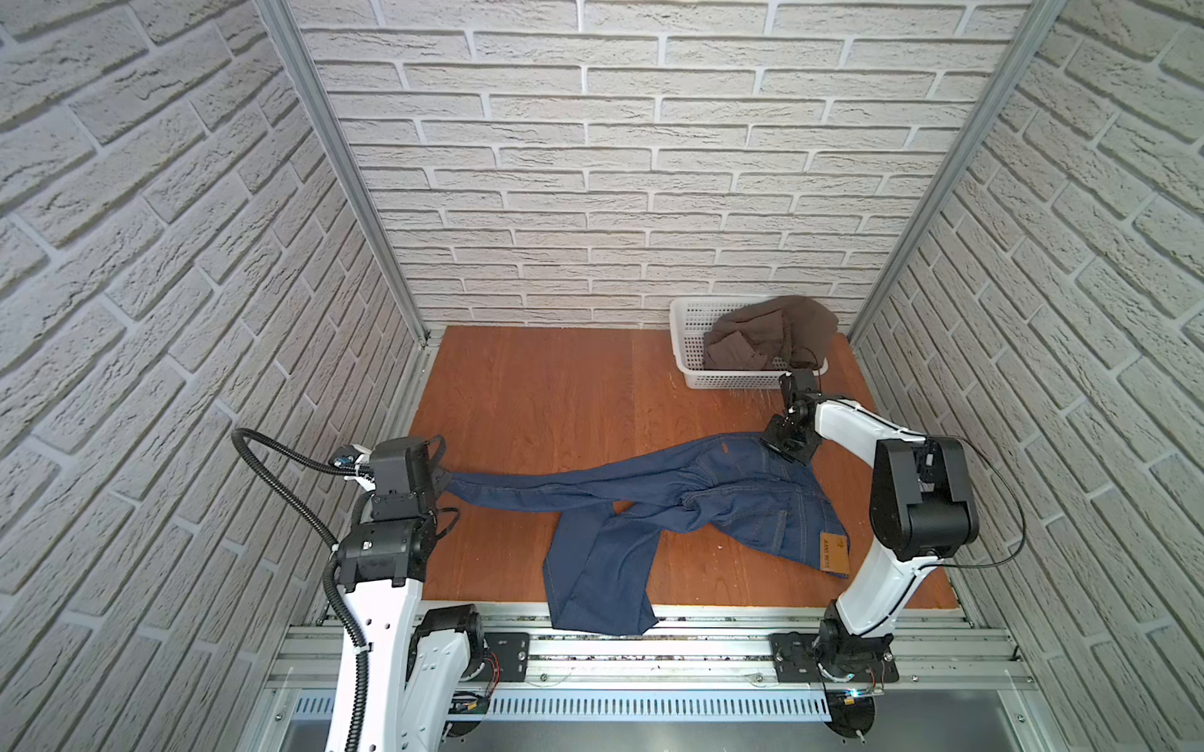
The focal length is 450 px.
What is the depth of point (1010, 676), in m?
0.750
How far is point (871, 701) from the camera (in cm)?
72.7
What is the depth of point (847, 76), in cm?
80.5
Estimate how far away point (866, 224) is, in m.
1.036
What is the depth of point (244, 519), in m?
0.673
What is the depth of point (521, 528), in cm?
89.6
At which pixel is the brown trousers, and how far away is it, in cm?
(781, 332), 113.2 cm
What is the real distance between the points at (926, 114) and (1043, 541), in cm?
77.7
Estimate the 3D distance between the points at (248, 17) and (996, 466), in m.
1.429
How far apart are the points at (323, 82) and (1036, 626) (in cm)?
151.9
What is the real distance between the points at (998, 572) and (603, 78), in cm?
112.3
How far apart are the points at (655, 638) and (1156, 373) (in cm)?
78.9
